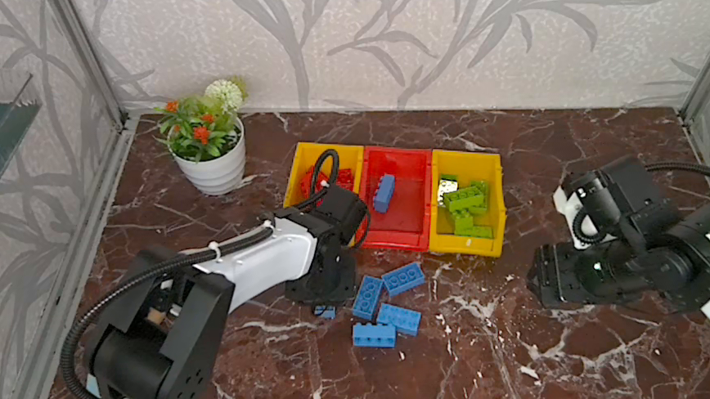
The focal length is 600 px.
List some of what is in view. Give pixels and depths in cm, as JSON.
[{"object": "green lego brick", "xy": [467, 203], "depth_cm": 104.3}, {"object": "blue lego brick", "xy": [366, 335], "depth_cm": 90.4}, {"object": "blue lego brick", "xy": [406, 279], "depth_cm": 96.7}, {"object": "blue lego brick", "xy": [405, 320], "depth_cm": 93.3}, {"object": "green lego brick", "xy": [465, 226], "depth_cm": 102.8}, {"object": "potted plant white pot", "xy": [204, 135], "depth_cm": 98.6}]
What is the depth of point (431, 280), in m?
0.993
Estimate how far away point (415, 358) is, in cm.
91.1
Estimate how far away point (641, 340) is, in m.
0.925
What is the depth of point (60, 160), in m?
1.078
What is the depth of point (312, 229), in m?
0.699
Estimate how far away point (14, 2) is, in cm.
94.2
